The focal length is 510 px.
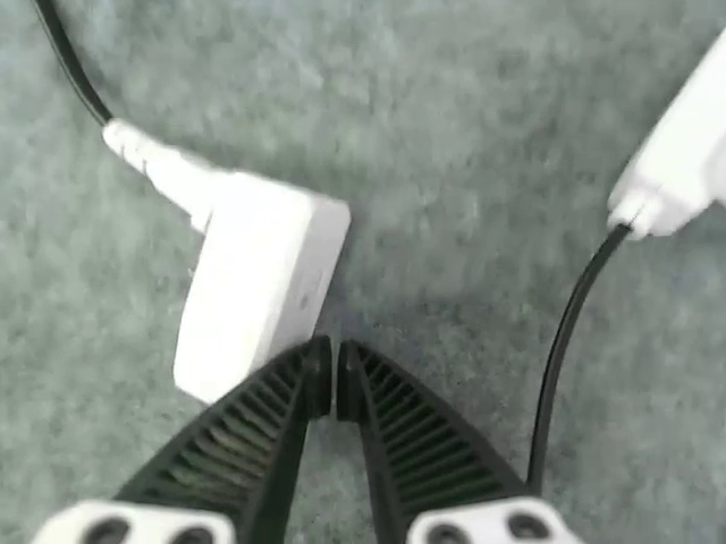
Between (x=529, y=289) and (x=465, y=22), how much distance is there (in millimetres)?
76

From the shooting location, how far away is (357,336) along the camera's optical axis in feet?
0.451

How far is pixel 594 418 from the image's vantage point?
138mm

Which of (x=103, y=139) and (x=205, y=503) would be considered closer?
(x=205, y=503)

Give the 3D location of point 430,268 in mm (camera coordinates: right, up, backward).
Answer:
(19, 0, -137)

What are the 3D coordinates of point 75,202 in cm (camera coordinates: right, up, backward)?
(-7.5, 1.7, -13.7)

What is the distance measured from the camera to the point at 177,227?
0.137 metres

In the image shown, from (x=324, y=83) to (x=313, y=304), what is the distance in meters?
0.060

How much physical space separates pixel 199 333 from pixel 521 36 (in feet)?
0.384

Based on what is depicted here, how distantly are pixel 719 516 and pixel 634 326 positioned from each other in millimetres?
56

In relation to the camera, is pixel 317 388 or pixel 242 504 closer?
pixel 242 504

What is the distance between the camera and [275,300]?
4.58 inches

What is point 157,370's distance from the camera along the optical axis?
0.136 metres

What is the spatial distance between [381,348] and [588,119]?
85mm

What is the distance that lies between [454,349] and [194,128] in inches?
3.54

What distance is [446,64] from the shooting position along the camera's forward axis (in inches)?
5.57

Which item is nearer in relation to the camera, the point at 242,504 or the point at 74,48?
the point at 242,504

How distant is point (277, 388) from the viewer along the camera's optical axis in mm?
110

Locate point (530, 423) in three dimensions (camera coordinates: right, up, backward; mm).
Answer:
(46, -41, -137)

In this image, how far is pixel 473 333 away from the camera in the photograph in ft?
0.452

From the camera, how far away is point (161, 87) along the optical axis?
0.136 m
